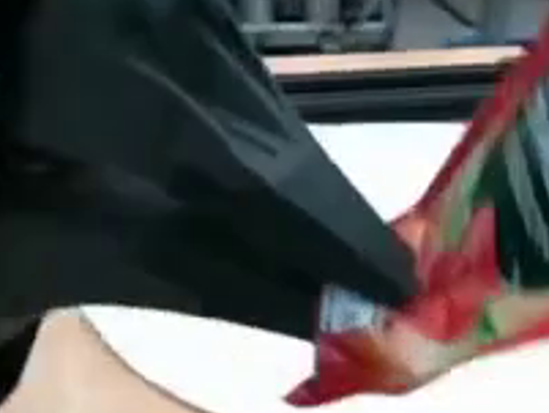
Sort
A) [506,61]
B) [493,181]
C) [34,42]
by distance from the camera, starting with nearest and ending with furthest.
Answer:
[34,42] → [493,181] → [506,61]

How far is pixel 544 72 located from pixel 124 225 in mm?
81

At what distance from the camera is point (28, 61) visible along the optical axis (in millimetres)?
140

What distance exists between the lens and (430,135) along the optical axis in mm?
637

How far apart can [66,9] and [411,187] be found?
1.435 ft

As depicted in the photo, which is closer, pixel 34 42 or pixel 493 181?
pixel 34 42

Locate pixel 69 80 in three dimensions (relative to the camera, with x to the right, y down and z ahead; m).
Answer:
(-0.031, -0.019, 0.142)

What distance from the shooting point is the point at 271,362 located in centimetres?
39.4

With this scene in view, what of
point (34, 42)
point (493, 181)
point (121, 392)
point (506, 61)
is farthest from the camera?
point (506, 61)

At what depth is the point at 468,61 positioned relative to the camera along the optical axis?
758mm

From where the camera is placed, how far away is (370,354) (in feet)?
0.500

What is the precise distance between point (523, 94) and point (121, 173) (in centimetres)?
7.4

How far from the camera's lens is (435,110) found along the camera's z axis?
66.9 cm

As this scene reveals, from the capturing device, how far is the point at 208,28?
175mm

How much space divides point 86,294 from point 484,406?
0.785 feet

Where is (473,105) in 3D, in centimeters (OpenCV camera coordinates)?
(15.1, -7.5, 66.8)

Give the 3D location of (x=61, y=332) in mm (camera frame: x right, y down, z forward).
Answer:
(-100, 60, 428)

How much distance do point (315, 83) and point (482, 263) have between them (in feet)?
1.814

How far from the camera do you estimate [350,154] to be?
0.607 m

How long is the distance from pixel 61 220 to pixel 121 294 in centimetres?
1.7

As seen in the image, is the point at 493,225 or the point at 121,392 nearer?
the point at 493,225

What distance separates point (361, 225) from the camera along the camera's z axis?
0.161 meters
